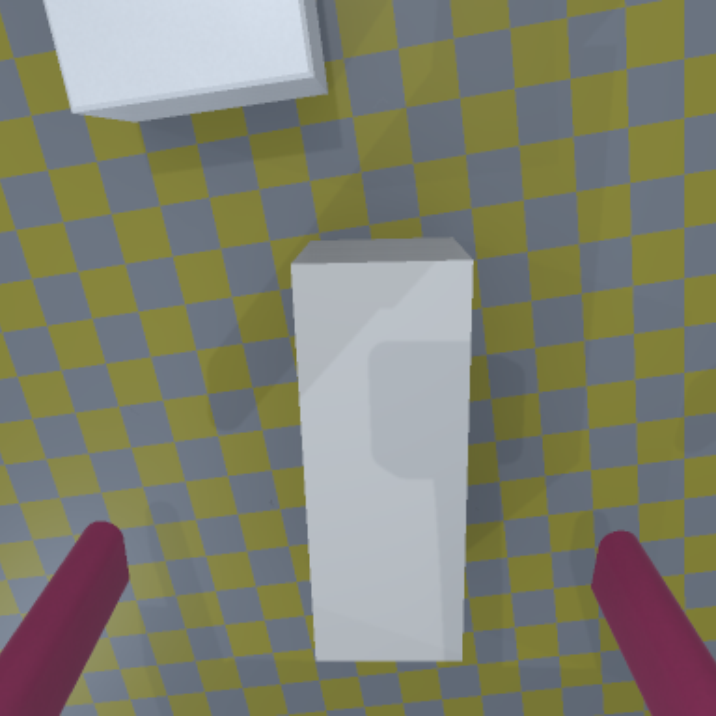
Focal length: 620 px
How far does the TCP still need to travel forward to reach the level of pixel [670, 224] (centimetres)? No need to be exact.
3
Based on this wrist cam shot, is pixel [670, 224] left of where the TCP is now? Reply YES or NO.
NO
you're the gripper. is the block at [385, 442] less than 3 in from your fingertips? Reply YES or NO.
YES
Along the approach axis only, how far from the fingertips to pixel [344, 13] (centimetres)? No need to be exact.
3
